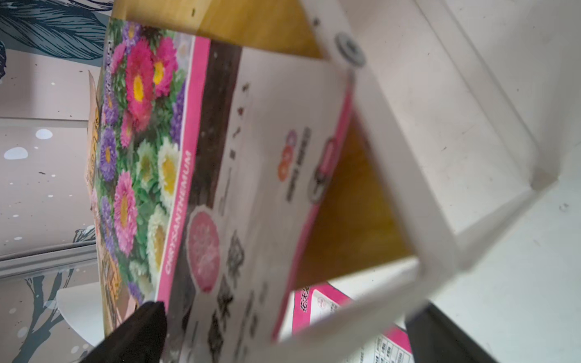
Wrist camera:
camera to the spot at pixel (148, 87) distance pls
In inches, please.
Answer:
About 4.5 inches.
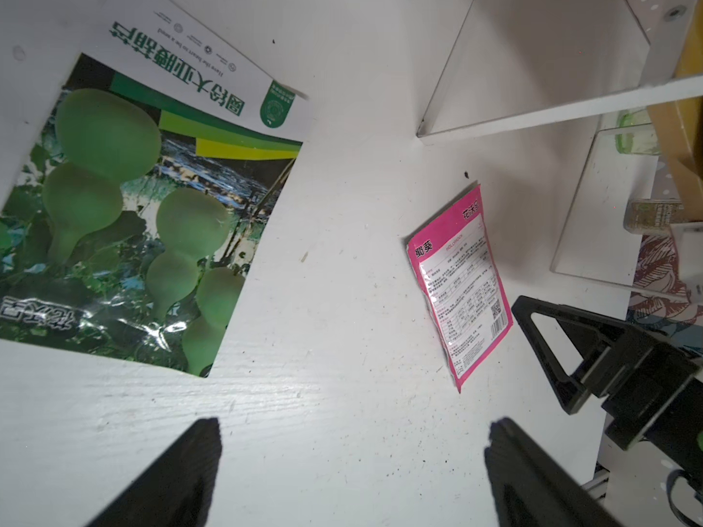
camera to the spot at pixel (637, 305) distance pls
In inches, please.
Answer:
About 25.8 inches.
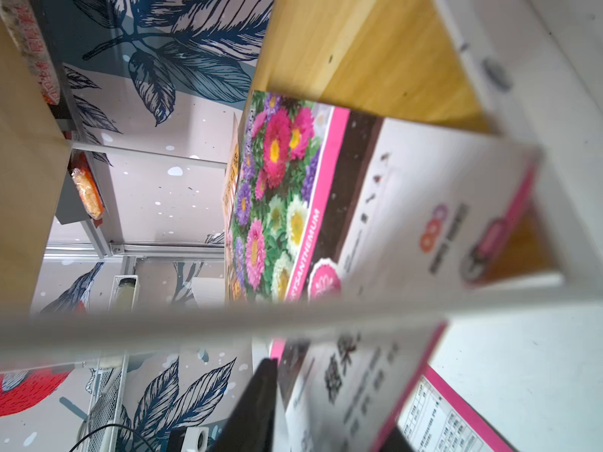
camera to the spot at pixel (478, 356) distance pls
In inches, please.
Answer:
About 7.6 inches.
